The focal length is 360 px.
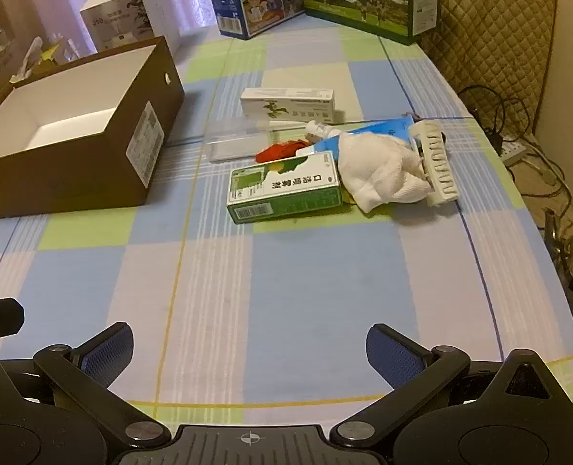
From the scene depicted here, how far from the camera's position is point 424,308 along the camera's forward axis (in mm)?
297

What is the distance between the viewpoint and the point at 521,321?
0.272 m

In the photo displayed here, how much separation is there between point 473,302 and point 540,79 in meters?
0.857

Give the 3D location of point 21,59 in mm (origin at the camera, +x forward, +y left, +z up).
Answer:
(1096, 1104, 754)

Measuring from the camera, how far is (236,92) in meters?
0.542

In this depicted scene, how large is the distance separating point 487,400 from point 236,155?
0.424 meters

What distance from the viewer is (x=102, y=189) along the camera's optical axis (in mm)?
391

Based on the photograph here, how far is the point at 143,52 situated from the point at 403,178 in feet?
1.417

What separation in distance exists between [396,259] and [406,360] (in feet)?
0.791

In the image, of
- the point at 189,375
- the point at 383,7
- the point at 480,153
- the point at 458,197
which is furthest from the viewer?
the point at 383,7

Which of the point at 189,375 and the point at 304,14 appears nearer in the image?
the point at 189,375

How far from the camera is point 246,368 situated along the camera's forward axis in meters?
0.282

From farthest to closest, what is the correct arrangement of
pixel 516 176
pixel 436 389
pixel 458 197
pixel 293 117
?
pixel 516 176, pixel 293 117, pixel 458 197, pixel 436 389

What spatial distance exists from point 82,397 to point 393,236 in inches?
12.79

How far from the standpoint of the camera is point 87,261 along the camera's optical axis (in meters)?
0.372

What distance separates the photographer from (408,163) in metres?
0.324

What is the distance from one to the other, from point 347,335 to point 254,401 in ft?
0.306

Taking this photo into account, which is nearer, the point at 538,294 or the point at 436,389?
the point at 436,389

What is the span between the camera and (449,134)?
1.423 ft

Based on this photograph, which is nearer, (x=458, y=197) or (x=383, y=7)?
(x=458, y=197)

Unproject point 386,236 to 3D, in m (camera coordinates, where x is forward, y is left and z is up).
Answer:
(0.349, -0.099, -0.004)

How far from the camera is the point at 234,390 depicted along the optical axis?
271 mm

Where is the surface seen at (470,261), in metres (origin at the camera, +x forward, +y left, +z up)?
(0.318, -0.180, -0.028)
